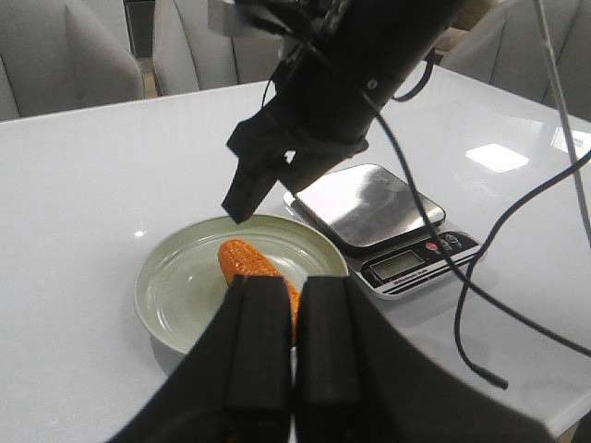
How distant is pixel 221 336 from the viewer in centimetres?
8.7

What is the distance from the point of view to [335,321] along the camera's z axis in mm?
96

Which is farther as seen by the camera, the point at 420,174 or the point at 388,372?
the point at 420,174

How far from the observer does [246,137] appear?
0.301 meters

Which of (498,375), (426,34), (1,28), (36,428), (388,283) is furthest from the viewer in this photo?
(1,28)

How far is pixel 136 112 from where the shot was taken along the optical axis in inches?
32.48

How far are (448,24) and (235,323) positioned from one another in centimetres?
23.4

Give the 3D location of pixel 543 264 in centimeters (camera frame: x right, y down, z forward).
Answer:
(26.8, 6.9, 49.5)

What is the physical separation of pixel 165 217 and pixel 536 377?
0.418 m

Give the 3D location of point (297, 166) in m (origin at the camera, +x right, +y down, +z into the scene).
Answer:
(0.001, -0.025, 0.329)

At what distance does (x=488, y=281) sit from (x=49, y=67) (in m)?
0.984

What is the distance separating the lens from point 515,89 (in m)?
1.108

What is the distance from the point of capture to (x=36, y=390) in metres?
0.354

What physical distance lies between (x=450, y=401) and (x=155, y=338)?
0.337 m

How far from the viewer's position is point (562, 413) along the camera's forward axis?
1.146 feet

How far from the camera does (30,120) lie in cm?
78.4

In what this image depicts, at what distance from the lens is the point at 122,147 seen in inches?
27.91

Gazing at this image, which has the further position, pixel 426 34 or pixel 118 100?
pixel 118 100

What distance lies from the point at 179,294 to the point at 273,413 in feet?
1.232

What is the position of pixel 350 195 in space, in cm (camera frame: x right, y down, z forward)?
(6.4, -0.7, 53.0)

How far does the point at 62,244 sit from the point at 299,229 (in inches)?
10.40

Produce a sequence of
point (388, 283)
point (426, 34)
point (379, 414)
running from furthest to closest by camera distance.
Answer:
point (388, 283) > point (426, 34) > point (379, 414)

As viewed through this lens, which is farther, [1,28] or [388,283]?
[1,28]
